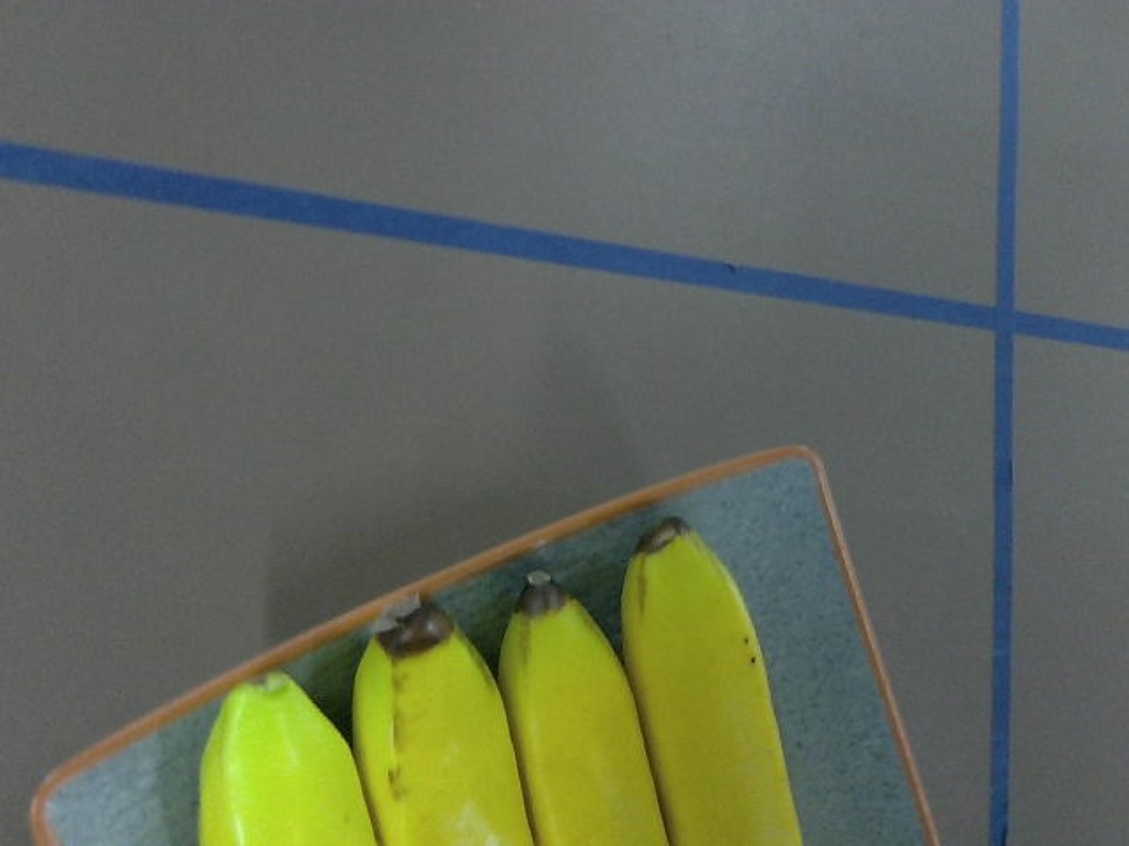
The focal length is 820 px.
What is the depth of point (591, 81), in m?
0.288
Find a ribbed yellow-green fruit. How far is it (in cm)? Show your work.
Pixel: (279, 783)
Edge pixels: (201, 758), (351, 758)
Size in pixels = 351 − 201 = 150 px
Real size ≈ 3.1 cm
Depth = focal length × real size / size in pixels = 820 × 3.1 / 150 = 16.9 cm
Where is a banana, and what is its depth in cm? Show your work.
Pixel: (692, 651)
Edge pixels: (640, 706), (766, 673)
Size in pixels = √((766 − 640)² + (706 − 673)²) = 130 px
Real size ≈ 3.4 cm
Depth = focal length × real size / size in pixels = 820 × 3.4 / 130 = 21.4 cm
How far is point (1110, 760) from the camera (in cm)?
36.1
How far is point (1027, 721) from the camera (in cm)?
34.5
